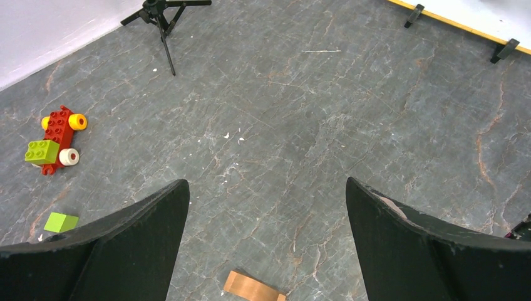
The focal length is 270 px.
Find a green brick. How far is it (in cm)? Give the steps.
Position in the image: (43, 148)
Opposite edges: (42, 140), (42, 164)
Apparent size = 164 - 140 = 24 px
Actual size ~ 3.6 cm
Distance = focal length * actual size / apparent size = 270 * 3.6 / 24 = 40.5 cm
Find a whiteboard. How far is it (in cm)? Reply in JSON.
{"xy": [496, 19], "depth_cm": 43.5}
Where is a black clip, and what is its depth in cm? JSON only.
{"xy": [504, 50], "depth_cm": 43.2}
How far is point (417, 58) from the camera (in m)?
0.467
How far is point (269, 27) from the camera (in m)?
0.519
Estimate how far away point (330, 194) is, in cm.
39.1
